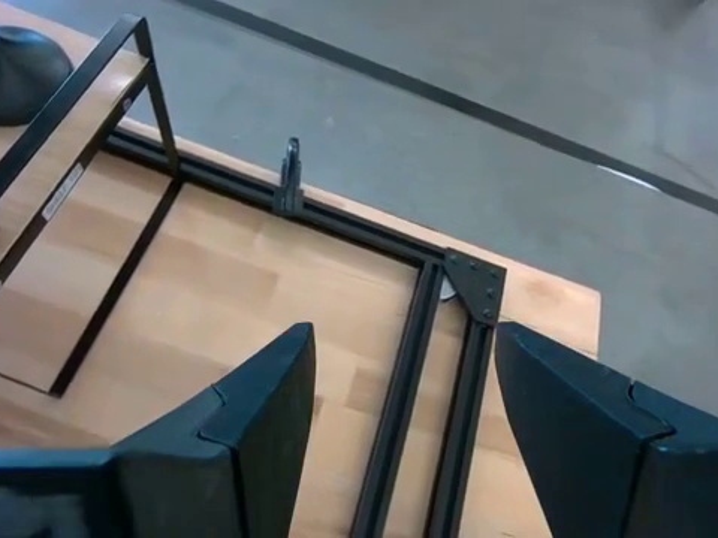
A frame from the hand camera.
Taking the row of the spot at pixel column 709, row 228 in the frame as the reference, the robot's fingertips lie below it.
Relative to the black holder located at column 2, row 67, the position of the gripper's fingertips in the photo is lower.
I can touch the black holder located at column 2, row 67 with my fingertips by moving 21.0 cm left, 6.5 cm up and 18.5 cm forward.
